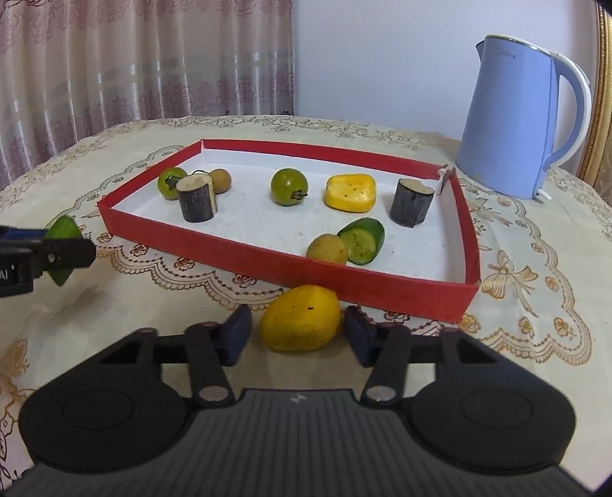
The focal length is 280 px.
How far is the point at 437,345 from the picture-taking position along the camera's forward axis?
78 millimetres

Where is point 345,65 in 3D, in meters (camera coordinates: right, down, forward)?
(0.203, -0.744, 1.025)

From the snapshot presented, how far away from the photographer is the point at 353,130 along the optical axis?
503mm

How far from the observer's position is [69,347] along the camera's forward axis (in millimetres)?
135

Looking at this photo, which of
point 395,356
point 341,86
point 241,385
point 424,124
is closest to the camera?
point 395,356

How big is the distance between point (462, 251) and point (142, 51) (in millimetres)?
1075

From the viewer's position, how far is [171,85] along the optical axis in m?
0.87

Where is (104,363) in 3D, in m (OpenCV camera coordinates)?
(-0.055, 0.035, 0.062)

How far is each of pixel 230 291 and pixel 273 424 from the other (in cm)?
14.4

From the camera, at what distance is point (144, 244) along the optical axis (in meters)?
0.22

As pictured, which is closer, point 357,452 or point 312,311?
point 357,452

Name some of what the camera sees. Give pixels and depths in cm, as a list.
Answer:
- cucumber slice (362,240): 18.7 cm
- yellow fruit (300,319): 14.3 cm
- blue electric kettle (516,118): 27.0 cm
- yellow chunk (349,192): 25.4 cm

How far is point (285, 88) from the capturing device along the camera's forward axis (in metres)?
1.23

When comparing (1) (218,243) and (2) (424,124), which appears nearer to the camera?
(1) (218,243)

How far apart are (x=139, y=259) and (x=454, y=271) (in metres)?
0.25

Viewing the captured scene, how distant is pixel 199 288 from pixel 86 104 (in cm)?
94.2

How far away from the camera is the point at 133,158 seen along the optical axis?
41.0 centimetres

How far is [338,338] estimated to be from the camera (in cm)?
15.7
